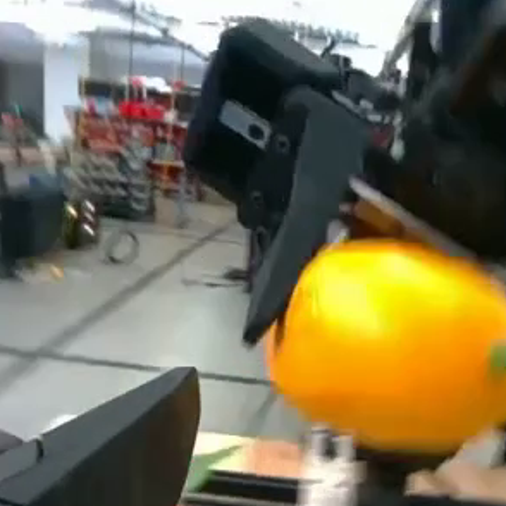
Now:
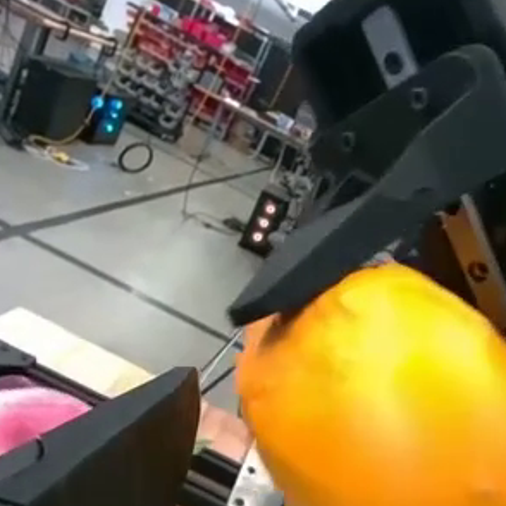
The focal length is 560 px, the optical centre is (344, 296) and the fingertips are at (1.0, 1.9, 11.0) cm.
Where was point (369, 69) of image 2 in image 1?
[242, 145]
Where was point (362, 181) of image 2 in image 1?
[277, 220]
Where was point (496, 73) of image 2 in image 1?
[319, 98]
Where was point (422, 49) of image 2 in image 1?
[266, 113]
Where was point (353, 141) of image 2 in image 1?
[261, 196]
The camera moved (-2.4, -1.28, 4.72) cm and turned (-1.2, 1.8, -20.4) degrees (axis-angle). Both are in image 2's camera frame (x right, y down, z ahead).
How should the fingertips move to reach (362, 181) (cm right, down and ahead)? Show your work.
In image 1: (277, 220)
Lens distortion: small
Corrected for the turn = (277, 220) rotated by (1.2, -1.8, 20.4) degrees = (292, 186)
Disparity in x = 292 − 362 = -70 px
Pixels from centre = 292 − 344 = -52 px
Depth = (focal length × move right − pixels from centre × move ahead) ÷ disparity = (560 × (-2.4) − (-52) × 4.72) ÷ (-70) = (-1344 − (-245.44)) ÷ (-70) = -1098.56 ÷ (-70) = 15.7 cm
Right of the camera = (x − centre x) × depth ÷ focal length = (362 − 344) × 15.7 ÷ 560 = 0.5 cm
Down from the camera = (y − centre y) × depth ÷ focal length = (181 − 296) × 15.7 ÷ 560 = -3.2 cm
From the fingertips = (right, down, depth) − fingertips = (0.5, -3.2, 15.7) − (1.0, 1.9, 11.0) = (-0.5, -5.1, 4.7) cm
Between the fingers? no
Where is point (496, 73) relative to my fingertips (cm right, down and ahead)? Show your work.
In image 1: (319, 98)
Lens distortion: small
Corrected for the turn = (319, 98) rotated by (1.2, -1.8, 20.4) degrees = (375, 86)
Disparity in x = 375 − 496 = -121 px
Pixels from centre = 375 − 344 = 31 px
Depth = (focal length × move right − pixels from centre × move ahead) ÷ disparity = (560 × (-2.4) − 31 × 4.72) ÷ (-121) = (-1344 − 146.32) ÷ (-121) = -1490.32 ÷ (-121) = 12.3 cm
Right of the camera = (x − centre x) × depth ÷ focal length = (496 − 344) × 12.3 ÷ 560 = 3.3 cm
Down from the camera = (y − centre y) × depth ÷ focal length = (73 − 296) × 12.3 ÷ 560 = -4.9 cm
From the fingertips = (right, down, depth) − fingertips = (3.3, -4.9, 12.3) − (1.0, 1.9, 11.0) = (2.3, -6.8, 1.3) cm
Between the fingers? no
